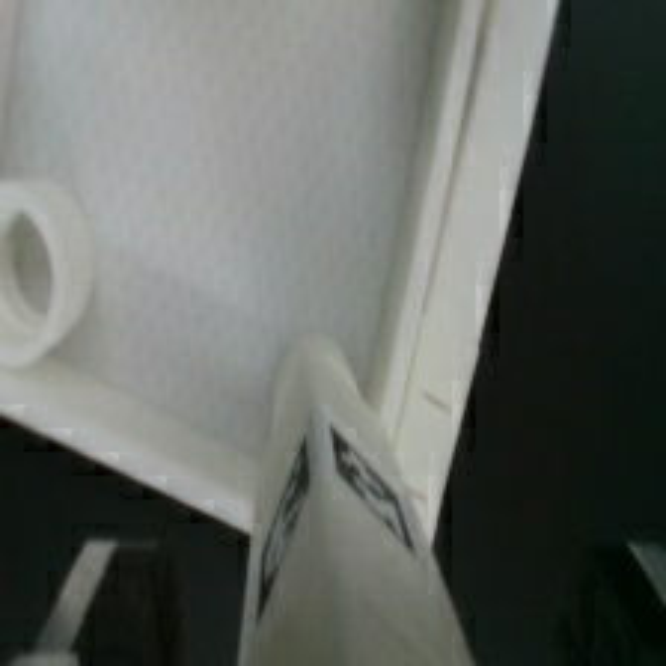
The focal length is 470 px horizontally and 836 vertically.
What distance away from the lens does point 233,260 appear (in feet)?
0.588

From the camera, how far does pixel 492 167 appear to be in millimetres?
162

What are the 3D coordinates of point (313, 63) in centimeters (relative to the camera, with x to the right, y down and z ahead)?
(-0.9, -5.5, 17.5)

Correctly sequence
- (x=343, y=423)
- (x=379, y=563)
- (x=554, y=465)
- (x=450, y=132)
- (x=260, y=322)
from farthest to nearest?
(x=554, y=465), (x=260, y=322), (x=450, y=132), (x=343, y=423), (x=379, y=563)

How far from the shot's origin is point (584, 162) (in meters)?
0.196

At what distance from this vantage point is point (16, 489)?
0.181 meters

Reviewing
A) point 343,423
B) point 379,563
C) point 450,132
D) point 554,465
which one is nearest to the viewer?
point 379,563

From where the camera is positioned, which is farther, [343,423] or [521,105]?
[521,105]

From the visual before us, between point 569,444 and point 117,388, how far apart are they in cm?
19.0

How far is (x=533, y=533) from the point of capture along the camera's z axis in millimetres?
213

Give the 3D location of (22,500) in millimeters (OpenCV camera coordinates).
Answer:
(-122, 38, 181)

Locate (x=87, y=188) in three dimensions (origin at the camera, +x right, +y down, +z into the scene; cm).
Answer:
(-9.0, -2.8, 17.0)

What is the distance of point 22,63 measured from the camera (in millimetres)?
162

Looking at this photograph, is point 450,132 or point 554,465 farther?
point 554,465

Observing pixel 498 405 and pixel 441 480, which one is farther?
pixel 498 405

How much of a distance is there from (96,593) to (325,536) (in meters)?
0.036

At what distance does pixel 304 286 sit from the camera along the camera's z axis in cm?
18.4

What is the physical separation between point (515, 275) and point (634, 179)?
0.056 meters

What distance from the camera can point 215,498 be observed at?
0.525 ft

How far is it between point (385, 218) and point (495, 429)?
7.2 cm

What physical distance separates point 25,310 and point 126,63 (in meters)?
0.060

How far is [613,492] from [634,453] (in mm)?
14

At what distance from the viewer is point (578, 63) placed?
0.191 meters
